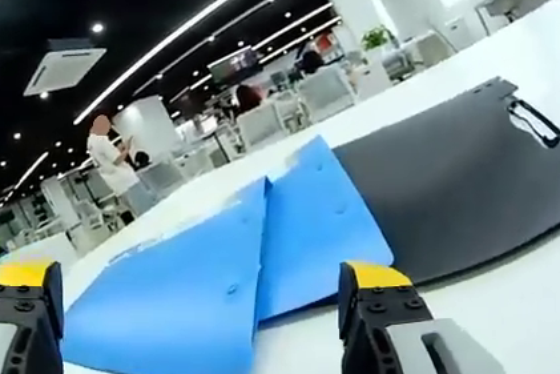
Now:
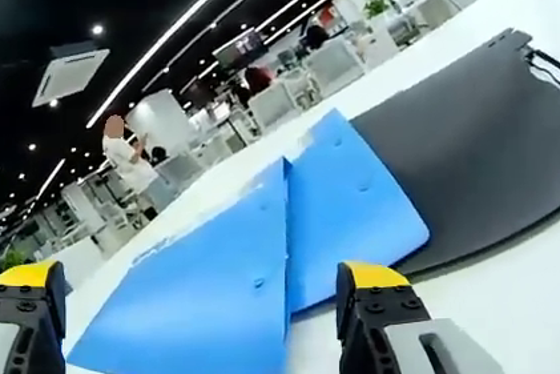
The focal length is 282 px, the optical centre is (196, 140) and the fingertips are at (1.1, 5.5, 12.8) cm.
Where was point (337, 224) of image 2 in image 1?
[310, 242]
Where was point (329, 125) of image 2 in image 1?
[312, 151]
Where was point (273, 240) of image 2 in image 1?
[248, 252]
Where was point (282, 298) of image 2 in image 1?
[253, 305]
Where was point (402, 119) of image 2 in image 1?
[383, 153]
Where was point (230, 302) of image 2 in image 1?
[202, 308]
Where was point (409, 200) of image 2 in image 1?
[378, 227]
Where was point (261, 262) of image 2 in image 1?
[236, 272]
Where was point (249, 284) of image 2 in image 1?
[222, 291]
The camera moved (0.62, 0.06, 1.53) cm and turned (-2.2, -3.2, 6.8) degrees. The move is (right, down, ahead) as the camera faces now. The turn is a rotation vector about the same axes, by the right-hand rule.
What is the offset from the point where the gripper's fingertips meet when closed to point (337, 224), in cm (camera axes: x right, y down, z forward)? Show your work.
Same point in image 1: (310, 242)
Lens distortion: too large to triangulate
Estimated depth ≈ 18.3 cm
Right of the camera ≈ 10.3 cm
Down from the camera ≈ 6.1 cm
Offset = (right, down, depth) - fingertips = (10.3, 6.1, 18.3) - (1.1, 5.5, 12.8) = (9.2, 0.6, 5.5) cm
If I closed now, would that point be between the fingertips? no
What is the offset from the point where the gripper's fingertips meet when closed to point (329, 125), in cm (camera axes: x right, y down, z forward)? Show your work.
Same point in image 1: (312, 151)
Lens distortion: small
Corrected for the turn = (312, 151) rotated by (2.2, 3.2, -6.8) degrees = (331, 125)
Parallax in x = 331 - 329 = 2 px, too small to triangulate
Estimated depth ≈ 30.6 cm
Right of the camera ≈ 15.5 cm
Down from the camera ≈ -1.8 cm
Offset = (right, down, depth) - fingertips = (15.5, -1.8, 30.6) - (1.1, 5.5, 12.8) = (14.4, -7.3, 17.8) cm
If I closed now, would that point be between the fingertips? no
